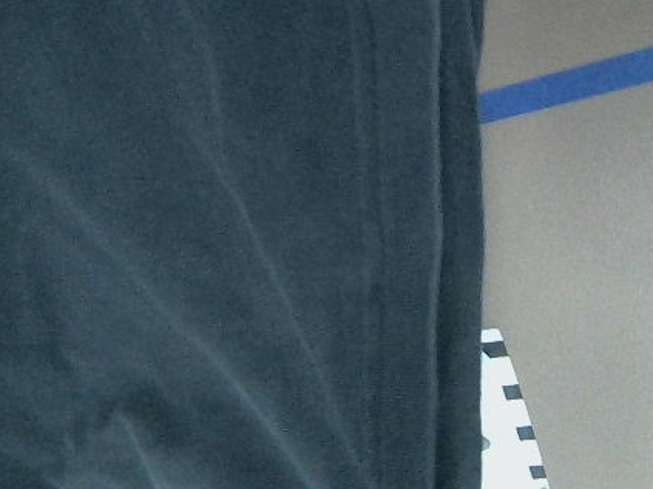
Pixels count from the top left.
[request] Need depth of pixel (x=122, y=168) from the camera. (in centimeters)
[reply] I'd estimate 23.3 centimeters.
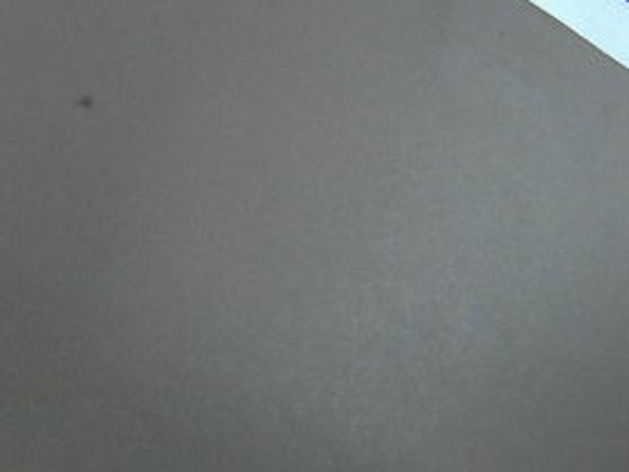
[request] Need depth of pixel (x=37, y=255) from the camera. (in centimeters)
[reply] I'd estimate 23.9 centimeters.
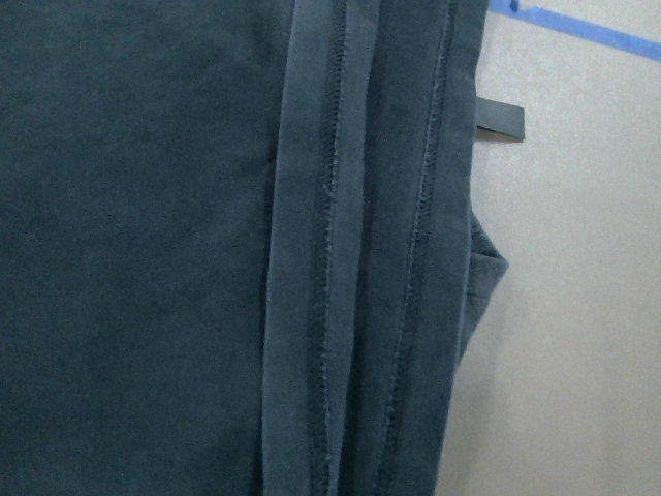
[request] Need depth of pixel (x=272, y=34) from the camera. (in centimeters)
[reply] I'd estimate 20.0 centimeters.
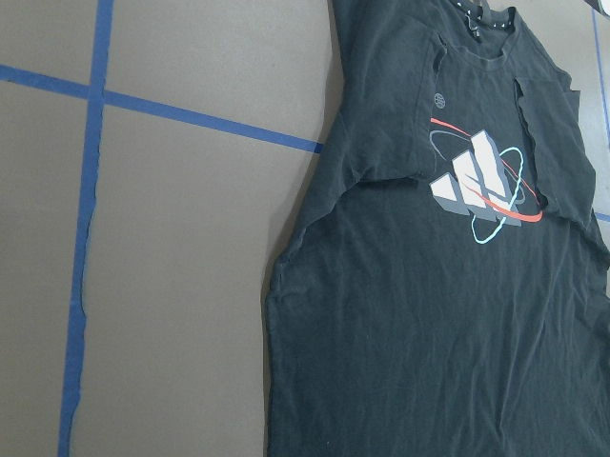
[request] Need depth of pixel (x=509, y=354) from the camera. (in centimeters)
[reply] I'd estimate 49.3 centimeters.
